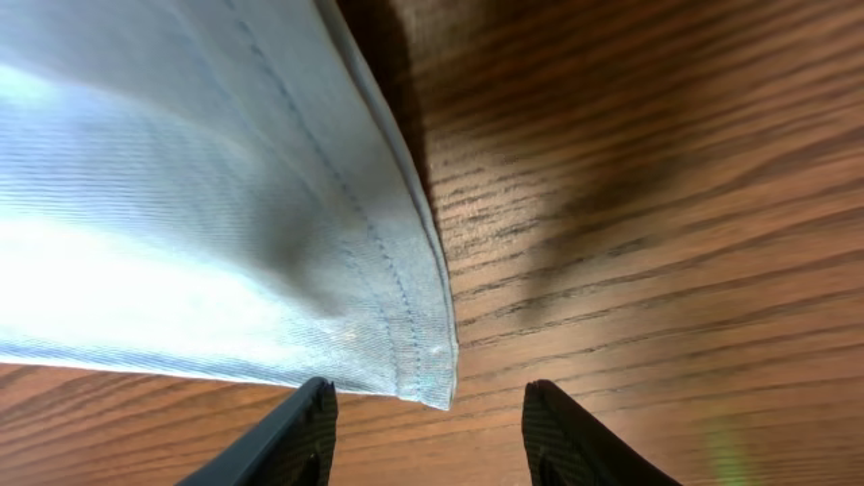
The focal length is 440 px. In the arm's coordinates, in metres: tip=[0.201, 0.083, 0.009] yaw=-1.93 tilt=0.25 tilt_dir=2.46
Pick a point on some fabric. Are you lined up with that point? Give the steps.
Fabric: pixel (220, 249)
Spot straight below the gripper: (433, 341)
Offset right in the image ≈ -0.044 m
Offset up in the image ≈ 0.029 m
Image right, in the arm's axes = (cos(yaw), sin(yaw)) = (cos(-1.93), sin(-1.93)) = (-0.352, -0.936)
Image up, in the arm's axes = (-sin(yaw), cos(yaw)) = (0.936, -0.352)
Move = offset right × image right + offset up × image up = -0.044 × (-0.352, -0.936) + 0.029 × (0.936, -0.352) = (0.043, 0.031) m
Target = tip + move = (0.201, 0.083) + (0.043, 0.031) = (0.244, 0.114) m
Length of the move = √(0.043² + 0.031²) = 0.053 m
Lined up (within 0.02 m)? 0.053 ≥ 0.02, so no
